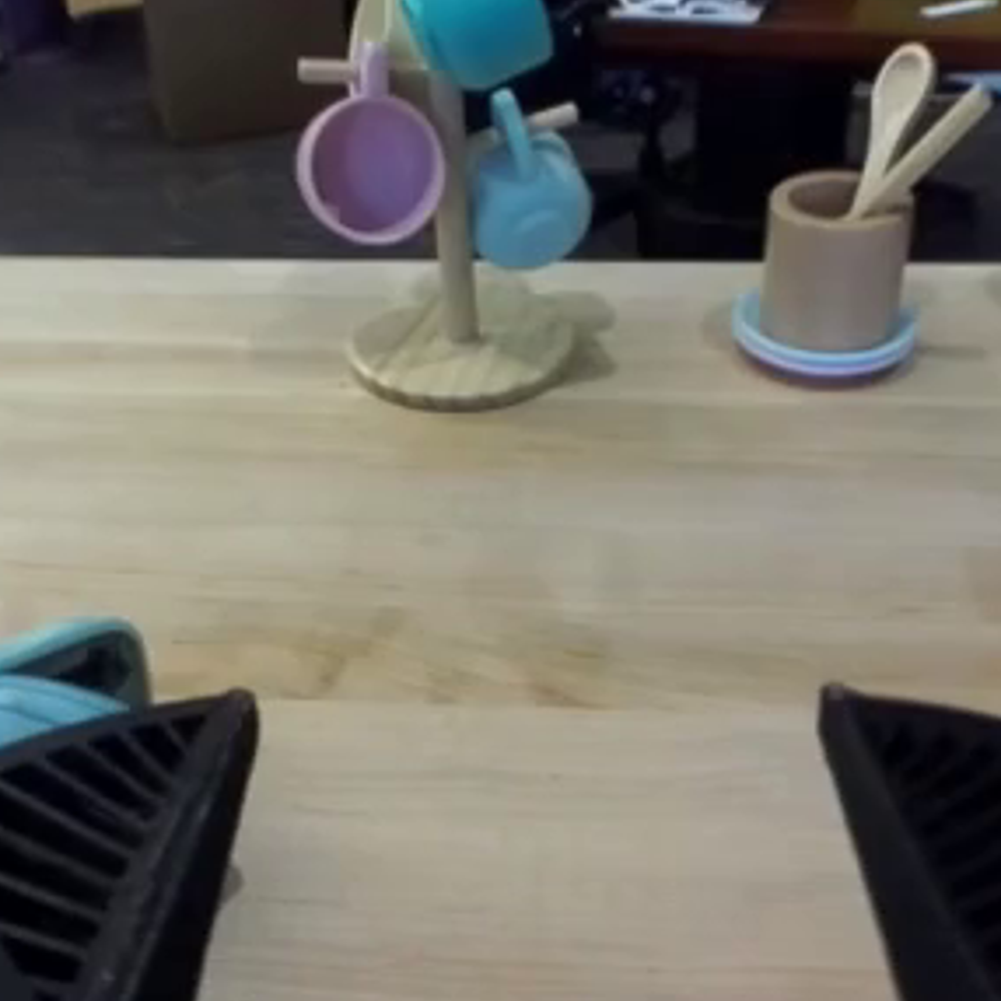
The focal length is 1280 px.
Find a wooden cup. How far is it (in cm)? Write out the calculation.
Pixel: (831, 302)
Endpoints: (827, 350), (844, 172)
Apparent size = sqrt((844 - 827)^2 + (350 - 172)^2) = 179 px
Physical size ≈ 7.8 cm
Distance from the camera = focal length * physical size / apparent size = 1280 * 7.8 / 179 = 55.8 cm
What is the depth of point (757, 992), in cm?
32.3
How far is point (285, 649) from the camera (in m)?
0.425
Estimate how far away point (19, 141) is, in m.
3.187
